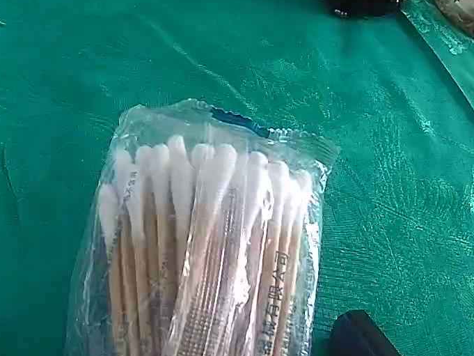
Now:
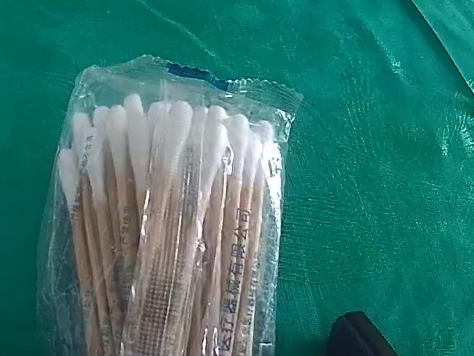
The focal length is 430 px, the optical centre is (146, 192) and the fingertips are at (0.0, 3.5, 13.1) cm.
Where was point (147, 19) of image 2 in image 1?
[188, 70]
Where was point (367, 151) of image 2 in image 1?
[398, 206]
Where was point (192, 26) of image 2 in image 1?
[231, 78]
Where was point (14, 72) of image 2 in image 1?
[55, 109]
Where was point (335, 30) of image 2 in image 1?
[368, 89]
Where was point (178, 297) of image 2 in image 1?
[216, 333]
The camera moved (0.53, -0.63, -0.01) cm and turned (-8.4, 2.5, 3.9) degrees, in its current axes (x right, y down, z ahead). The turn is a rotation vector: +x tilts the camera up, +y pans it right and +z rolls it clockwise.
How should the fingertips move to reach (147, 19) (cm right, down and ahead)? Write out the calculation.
In image 1: (188, 70)
Lens distortion: too large to triangulate
Depth by eye: about 16.4 cm
Right of the camera: about 0.1 cm
Down from the camera: about -7.0 cm
Offset = (right, down, depth) - fingertips = (0.1, -7.0, 16.4) - (0.0, 3.5, 13.1) = (0.1, -10.5, 3.3) cm
Is that point where the fingertips would close? no
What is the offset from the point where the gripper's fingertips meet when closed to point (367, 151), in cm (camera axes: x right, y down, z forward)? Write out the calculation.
In image 1: (398, 206)
Lens distortion: too large to triangulate
Depth by eye: about 13.6 cm
Right of the camera: about 7.7 cm
Down from the camera: about -1.4 cm
Offset = (right, down, depth) - fingertips = (7.7, -1.4, 13.6) - (0.0, 3.5, 13.1) = (7.7, -4.9, 0.5) cm
Is that point where the fingertips would close? no
